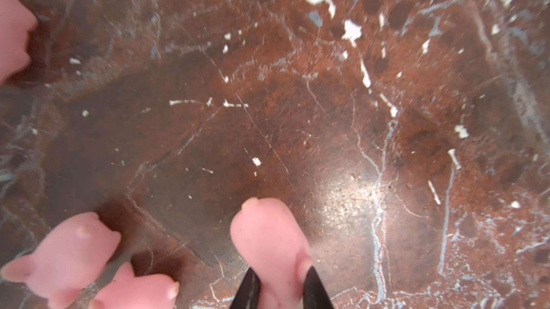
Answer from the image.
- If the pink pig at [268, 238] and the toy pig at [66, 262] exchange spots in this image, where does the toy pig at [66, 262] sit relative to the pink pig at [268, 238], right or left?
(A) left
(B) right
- (B)
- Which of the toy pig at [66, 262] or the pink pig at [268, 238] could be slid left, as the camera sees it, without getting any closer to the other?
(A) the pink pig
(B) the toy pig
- (B)
